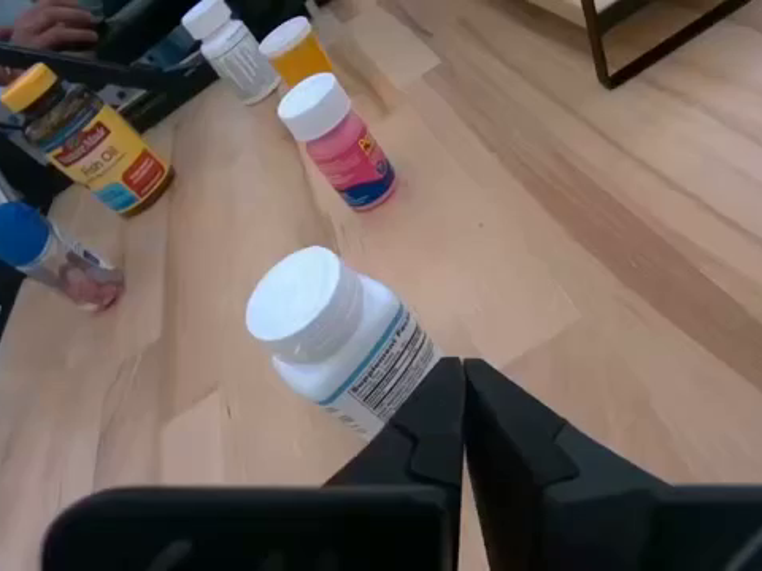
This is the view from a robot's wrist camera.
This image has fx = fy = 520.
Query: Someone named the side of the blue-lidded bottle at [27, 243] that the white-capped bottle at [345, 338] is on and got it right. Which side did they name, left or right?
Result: right
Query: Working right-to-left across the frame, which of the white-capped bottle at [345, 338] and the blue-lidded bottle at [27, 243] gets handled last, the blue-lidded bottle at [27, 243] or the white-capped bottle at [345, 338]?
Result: the blue-lidded bottle
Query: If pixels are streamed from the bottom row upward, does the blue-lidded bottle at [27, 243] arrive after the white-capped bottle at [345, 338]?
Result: yes
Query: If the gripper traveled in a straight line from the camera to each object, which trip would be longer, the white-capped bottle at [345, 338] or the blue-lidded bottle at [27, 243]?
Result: the blue-lidded bottle
